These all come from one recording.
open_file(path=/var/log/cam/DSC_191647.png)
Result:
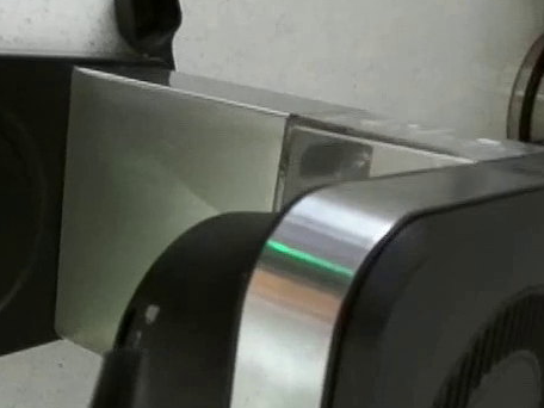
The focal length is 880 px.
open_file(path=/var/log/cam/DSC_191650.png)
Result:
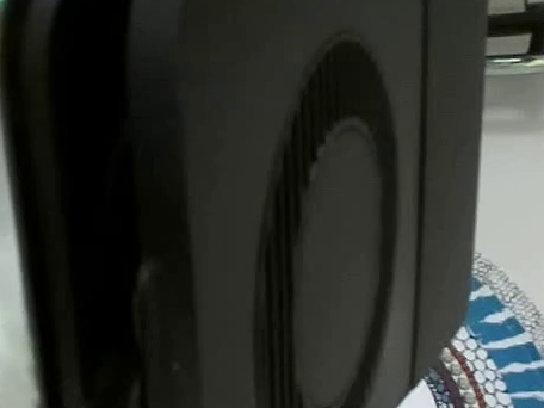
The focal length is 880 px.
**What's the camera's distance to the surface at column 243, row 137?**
0.173 metres

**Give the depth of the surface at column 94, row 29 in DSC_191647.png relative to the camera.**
0.542 metres

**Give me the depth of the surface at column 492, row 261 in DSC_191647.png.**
0.235 metres

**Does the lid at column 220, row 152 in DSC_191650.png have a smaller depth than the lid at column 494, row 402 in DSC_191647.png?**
yes

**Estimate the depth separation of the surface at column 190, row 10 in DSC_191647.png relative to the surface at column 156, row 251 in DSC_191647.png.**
0.142 metres

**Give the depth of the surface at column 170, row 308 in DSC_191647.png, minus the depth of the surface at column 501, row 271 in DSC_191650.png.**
-0.521 metres

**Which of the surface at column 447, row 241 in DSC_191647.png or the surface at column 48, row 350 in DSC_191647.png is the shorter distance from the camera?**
the surface at column 447, row 241 in DSC_191647.png

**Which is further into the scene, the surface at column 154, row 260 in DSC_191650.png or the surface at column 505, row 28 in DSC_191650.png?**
the surface at column 505, row 28 in DSC_191650.png

